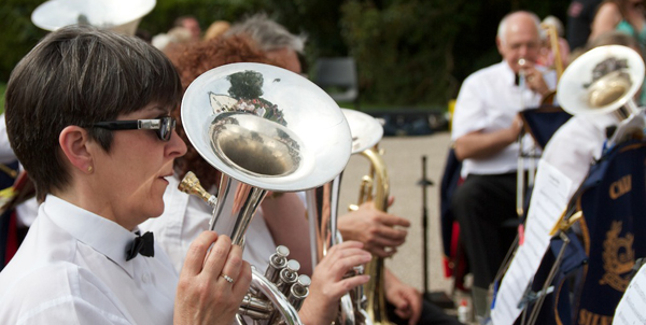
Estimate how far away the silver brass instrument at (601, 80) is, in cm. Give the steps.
Edge pixels: (558, 82), (643, 82)
Actual size ~ 29.4 cm
Size in the image = 643 - 558 = 85 px
Focal length ~ 690 px
Distance = focal length * actual size / size in the image = 690 * 29.4 / 85 = 238.7 cm
